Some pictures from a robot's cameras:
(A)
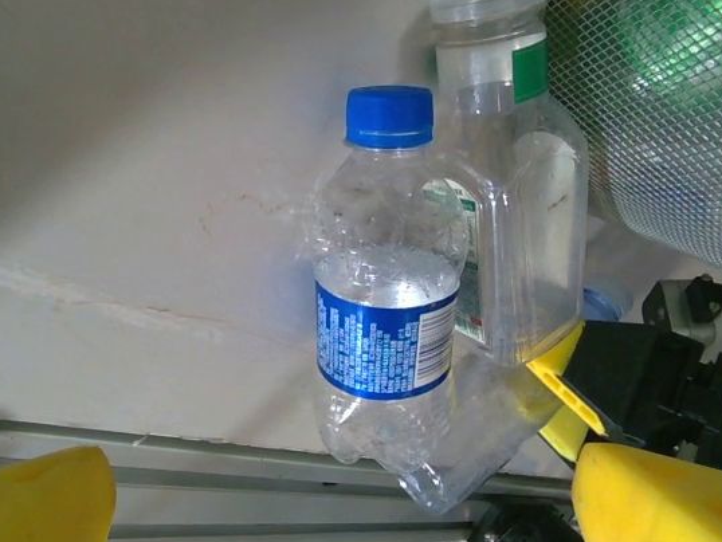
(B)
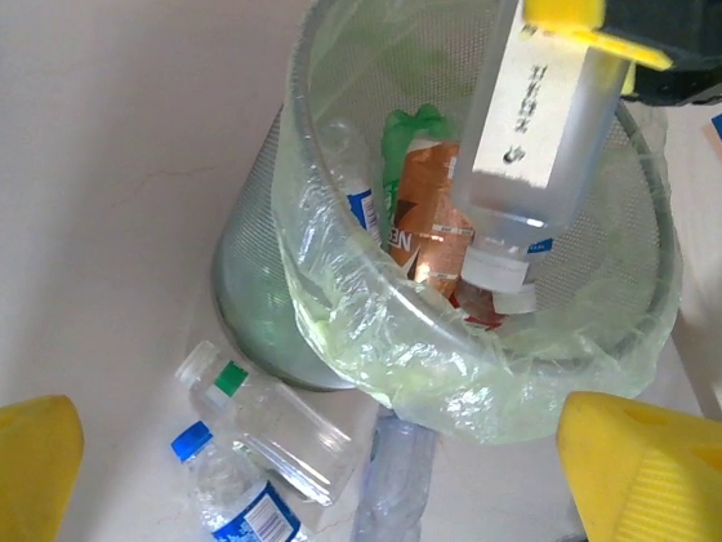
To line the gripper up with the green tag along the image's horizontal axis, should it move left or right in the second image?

Left

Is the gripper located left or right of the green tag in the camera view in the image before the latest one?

Left

